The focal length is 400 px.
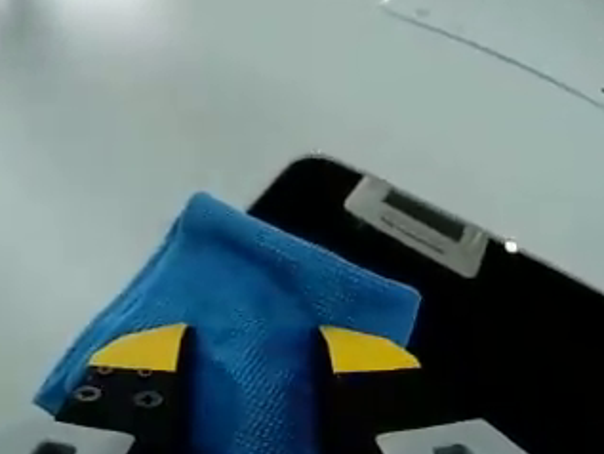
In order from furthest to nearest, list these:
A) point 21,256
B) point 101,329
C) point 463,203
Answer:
point 463,203 → point 21,256 → point 101,329

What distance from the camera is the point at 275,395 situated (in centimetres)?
10.9

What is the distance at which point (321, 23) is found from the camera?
29.8 cm

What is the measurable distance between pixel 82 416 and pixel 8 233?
132 millimetres

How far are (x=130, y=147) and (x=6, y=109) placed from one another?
0.108 metres

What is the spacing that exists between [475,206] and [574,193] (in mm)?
82

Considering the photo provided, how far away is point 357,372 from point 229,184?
0.119 meters

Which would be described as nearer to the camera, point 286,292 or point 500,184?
point 286,292

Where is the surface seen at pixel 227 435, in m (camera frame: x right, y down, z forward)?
(-0.018, 0.059, 0.100)

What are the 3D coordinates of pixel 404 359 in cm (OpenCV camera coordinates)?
(2.8, 3.5, 10.0)

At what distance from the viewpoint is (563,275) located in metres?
0.167

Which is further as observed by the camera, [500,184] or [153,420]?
[500,184]

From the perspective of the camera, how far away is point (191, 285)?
12.8 centimetres

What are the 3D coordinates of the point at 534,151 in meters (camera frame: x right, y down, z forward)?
(0.153, -0.040, 0.227)

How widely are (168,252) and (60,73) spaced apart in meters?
0.194

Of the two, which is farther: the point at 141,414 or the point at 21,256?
the point at 21,256

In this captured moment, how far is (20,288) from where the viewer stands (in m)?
0.139

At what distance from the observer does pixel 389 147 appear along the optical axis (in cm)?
21.5

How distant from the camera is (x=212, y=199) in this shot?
0.139 meters

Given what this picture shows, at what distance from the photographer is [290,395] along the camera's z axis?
10.9 centimetres

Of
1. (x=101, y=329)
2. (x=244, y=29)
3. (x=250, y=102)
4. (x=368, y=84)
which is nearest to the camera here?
(x=101, y=329)

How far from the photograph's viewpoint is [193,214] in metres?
0.136

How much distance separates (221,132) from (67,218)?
0.094 m
